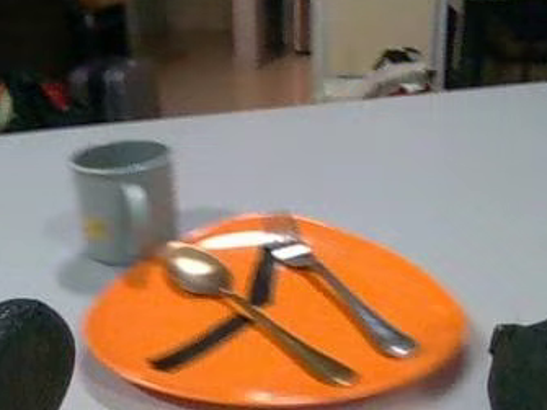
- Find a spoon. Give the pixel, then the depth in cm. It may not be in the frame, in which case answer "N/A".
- [235, 298], 41.7cm
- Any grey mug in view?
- Yep
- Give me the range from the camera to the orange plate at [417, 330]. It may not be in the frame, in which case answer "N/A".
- Approx. 39.3cm
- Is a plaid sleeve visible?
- Nope
